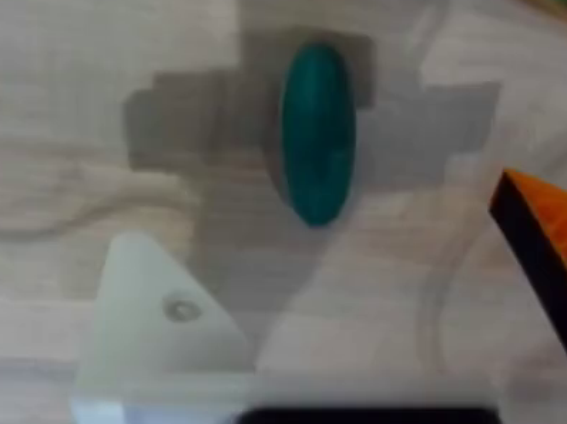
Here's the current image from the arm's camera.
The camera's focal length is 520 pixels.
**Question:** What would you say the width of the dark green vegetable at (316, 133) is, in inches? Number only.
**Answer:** 1.3

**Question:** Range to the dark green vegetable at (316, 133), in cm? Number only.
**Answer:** 23.0

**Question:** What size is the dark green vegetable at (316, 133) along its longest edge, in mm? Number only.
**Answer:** 85

